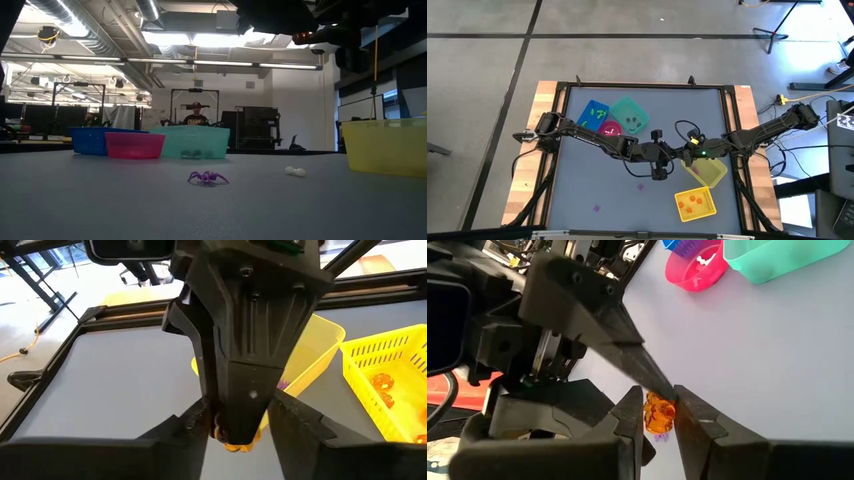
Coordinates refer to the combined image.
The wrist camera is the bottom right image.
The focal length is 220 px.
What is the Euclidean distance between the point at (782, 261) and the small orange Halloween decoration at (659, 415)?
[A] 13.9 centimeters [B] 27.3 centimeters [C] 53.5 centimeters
B
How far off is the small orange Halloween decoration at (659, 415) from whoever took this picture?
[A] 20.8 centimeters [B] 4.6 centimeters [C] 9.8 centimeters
C
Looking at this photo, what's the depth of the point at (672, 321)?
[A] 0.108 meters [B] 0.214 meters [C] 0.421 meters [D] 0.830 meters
C
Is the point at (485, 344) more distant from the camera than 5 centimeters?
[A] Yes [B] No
A
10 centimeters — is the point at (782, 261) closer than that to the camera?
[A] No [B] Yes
A
